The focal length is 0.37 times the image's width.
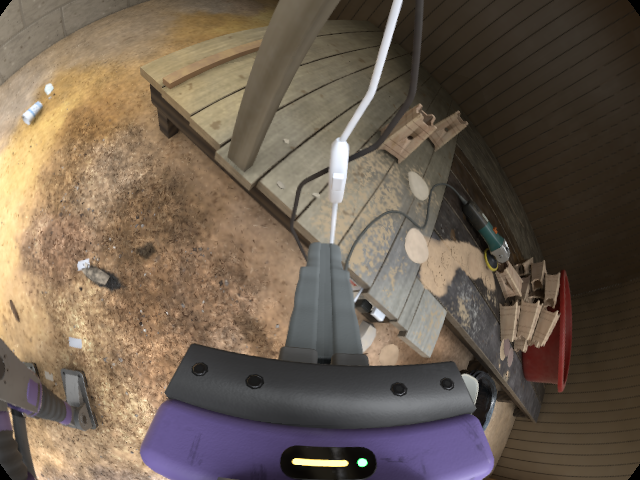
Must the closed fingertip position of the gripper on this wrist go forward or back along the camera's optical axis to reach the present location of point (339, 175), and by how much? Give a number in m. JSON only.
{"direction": "forward", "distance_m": 0.044}

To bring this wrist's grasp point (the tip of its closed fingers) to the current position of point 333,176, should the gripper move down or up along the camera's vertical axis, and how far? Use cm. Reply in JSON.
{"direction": "up", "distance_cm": 6.8}

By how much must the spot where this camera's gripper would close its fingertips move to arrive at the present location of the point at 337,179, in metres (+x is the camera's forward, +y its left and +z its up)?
(0.045, -0.014, 0.066)

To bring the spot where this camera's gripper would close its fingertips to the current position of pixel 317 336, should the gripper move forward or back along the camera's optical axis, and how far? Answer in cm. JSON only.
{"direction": "back", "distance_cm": 8.6}

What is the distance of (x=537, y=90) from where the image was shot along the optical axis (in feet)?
2.641

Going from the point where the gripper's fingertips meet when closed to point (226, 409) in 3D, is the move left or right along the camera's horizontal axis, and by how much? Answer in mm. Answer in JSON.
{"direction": "left", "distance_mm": 24}

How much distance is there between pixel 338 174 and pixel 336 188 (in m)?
0.018

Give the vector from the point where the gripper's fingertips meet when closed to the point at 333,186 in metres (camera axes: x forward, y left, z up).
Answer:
(0.056, -0.010, 0.062)

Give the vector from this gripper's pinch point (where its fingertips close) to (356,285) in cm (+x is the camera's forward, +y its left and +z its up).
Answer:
(37.9, -8.4, -9.8)

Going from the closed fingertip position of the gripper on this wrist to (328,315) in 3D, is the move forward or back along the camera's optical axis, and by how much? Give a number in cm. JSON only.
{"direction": "back", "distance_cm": 7.5}

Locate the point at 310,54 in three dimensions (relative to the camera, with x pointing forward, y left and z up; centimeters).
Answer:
(64.9, 3.3, 65.3)

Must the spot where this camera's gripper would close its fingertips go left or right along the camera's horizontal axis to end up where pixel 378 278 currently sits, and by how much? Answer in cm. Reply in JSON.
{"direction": "right", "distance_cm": 12.9}

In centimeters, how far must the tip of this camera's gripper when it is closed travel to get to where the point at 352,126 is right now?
10.8

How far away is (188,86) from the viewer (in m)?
0.417

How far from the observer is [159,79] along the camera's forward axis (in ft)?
1.259

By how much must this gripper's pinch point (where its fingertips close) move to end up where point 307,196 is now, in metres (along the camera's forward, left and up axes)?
(0.316, 0.029, 0.100)

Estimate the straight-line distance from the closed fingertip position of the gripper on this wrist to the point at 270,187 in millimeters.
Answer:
320

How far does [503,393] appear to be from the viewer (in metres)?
1.052
